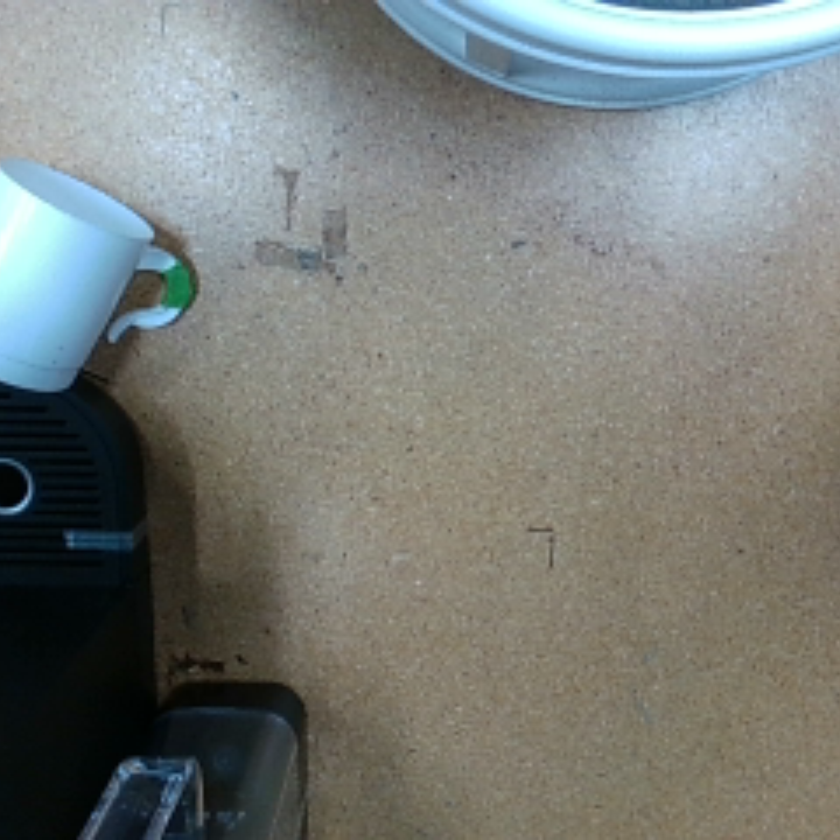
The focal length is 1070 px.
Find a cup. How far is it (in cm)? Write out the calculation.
Pixel: (54, 253)
Endpoints: (31, 386), (109, 198)
Span in pixels = √((109 - 31)² + (386 - 198)²) = 204 px
Real span ≈ 9.5 cm
Distance from the camera = focal length × real span / span in pixels = 1070 × 9.5 / 204 = 49.8 cm
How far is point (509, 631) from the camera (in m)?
0.562
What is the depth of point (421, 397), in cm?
53.5
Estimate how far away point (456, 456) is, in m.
0.541
